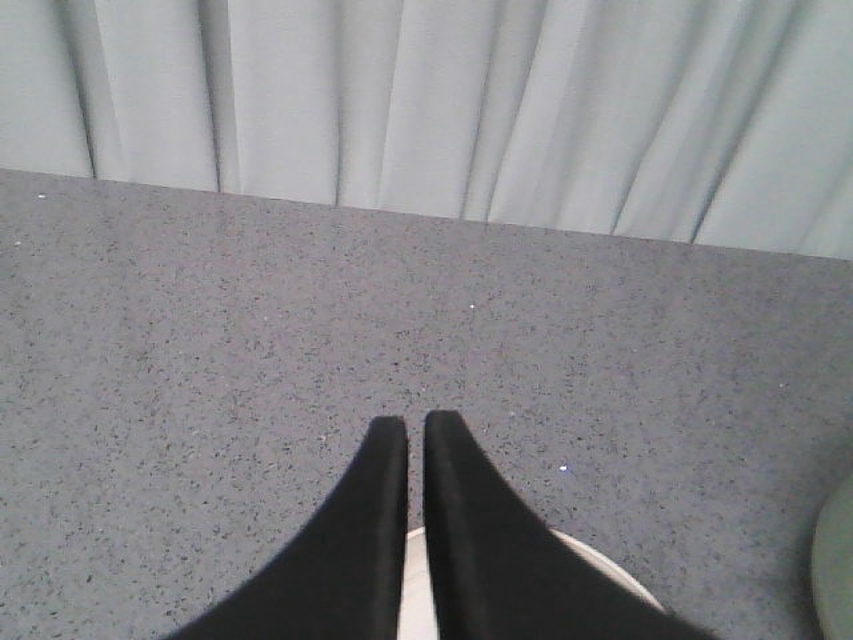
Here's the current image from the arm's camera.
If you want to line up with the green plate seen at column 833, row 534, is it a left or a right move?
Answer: right
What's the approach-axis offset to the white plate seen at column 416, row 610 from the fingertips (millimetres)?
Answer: 160 millimetres
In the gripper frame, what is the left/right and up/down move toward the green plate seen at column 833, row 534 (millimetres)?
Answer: right: 233 millimetres, down: 183 millimetres
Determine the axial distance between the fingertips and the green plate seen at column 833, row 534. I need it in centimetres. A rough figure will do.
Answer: 18 centimetres
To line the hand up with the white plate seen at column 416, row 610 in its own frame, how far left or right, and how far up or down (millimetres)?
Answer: right: 6 millimetres, down: 211 millimetres
